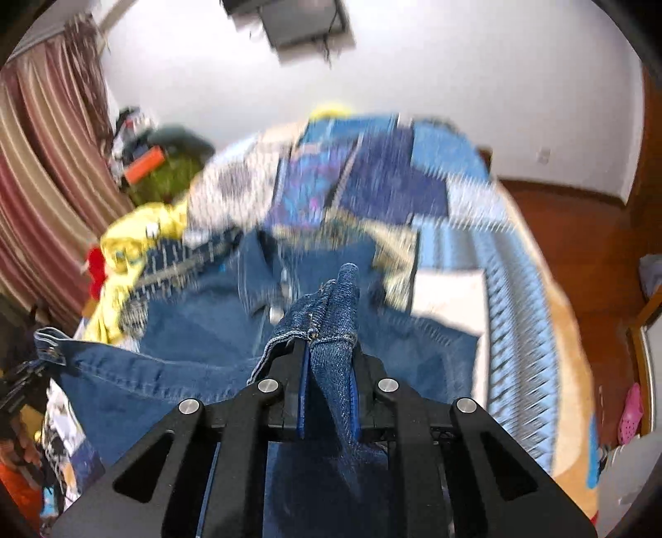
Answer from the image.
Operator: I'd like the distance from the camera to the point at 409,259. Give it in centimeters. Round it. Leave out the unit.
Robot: 36
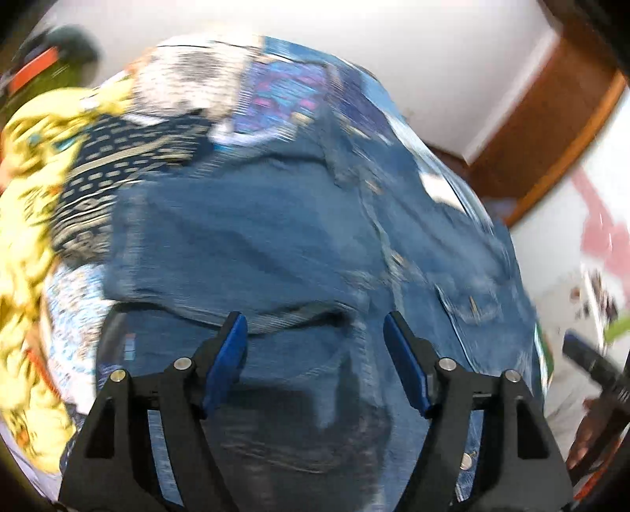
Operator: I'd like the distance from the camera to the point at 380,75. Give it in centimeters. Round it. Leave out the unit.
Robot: 121
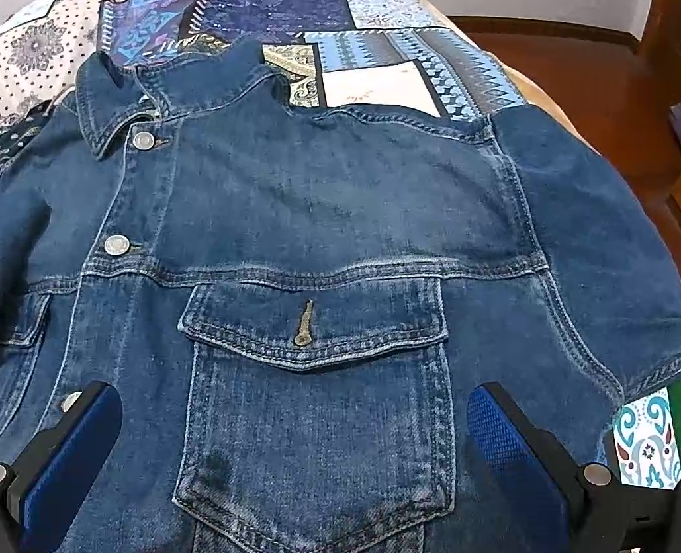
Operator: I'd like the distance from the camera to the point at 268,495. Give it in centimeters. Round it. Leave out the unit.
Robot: 14
